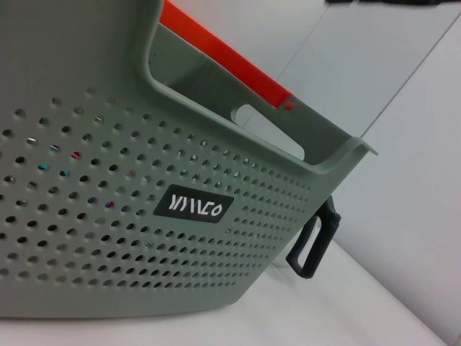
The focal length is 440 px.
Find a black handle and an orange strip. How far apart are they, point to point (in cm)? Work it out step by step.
Black handle: at (330, 219), depth ~ 53.4 cm
Orange strip: at (173, 18), depth ~ 46.4 cm
Gap across the image ~ 28.4 cm
Depth gap = 53.4 - 46.4 = 7.0 cm
Straight-line distance = sqrt(gap across the image**2 + depth gap**2) = sqrt(28.4**2 + 7.0**2) = 29.2 cm
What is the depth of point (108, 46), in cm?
17.4
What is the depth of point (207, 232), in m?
0.288
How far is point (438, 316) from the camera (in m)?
0.840
